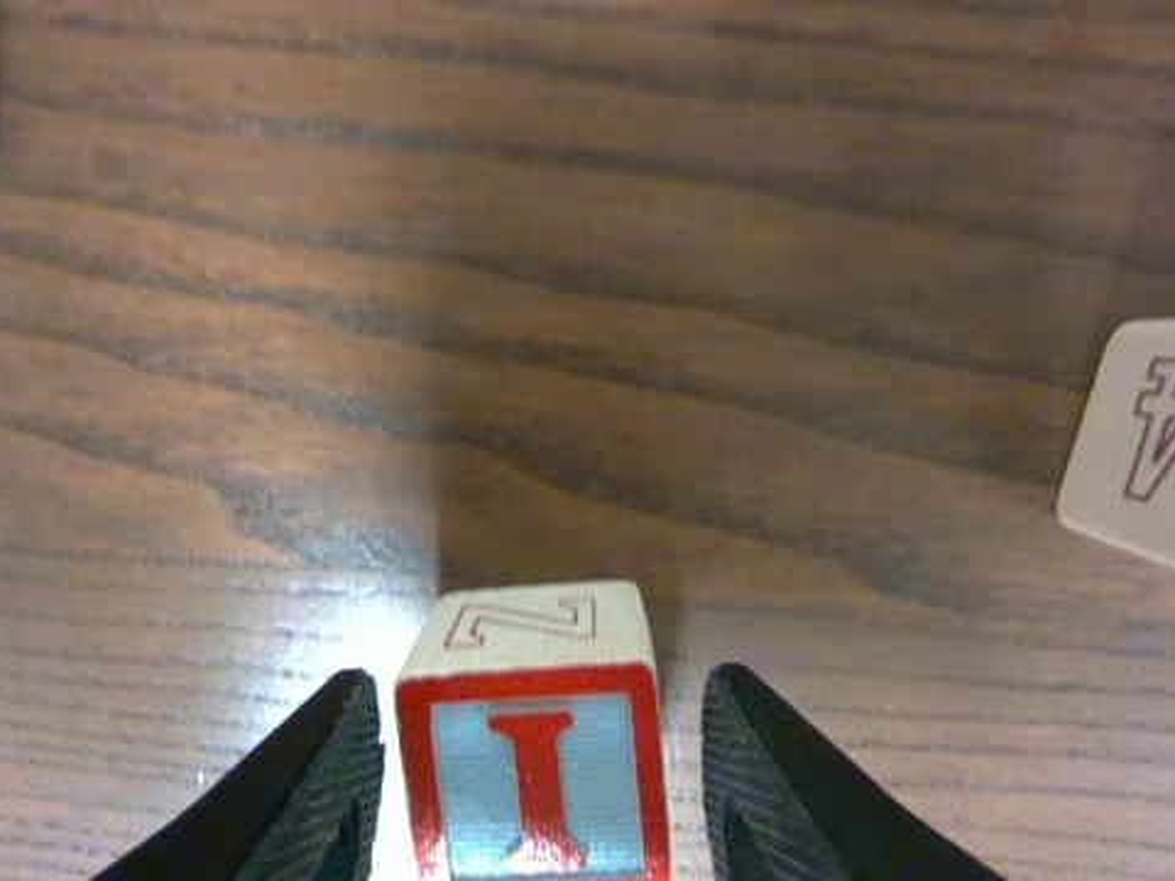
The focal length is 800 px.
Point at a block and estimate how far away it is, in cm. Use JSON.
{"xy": [529, 681], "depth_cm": 8.9}
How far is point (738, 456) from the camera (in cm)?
11.4
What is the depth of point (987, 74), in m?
0.107
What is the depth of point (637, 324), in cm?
11.3
